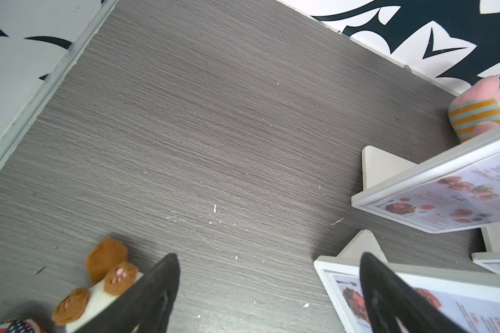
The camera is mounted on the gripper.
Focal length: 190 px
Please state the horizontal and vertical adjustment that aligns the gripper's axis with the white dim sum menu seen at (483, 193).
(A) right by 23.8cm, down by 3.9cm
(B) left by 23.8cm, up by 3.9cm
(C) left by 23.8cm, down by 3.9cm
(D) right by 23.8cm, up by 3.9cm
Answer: (A)
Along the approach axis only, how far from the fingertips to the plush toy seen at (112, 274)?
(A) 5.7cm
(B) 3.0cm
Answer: (A)
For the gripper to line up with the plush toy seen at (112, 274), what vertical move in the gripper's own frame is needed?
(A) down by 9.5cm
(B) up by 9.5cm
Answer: (A)
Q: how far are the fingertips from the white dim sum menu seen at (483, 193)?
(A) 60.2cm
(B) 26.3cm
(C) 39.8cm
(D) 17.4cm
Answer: (B)
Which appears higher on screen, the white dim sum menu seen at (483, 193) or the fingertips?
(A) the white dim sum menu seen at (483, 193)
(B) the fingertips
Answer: (A)
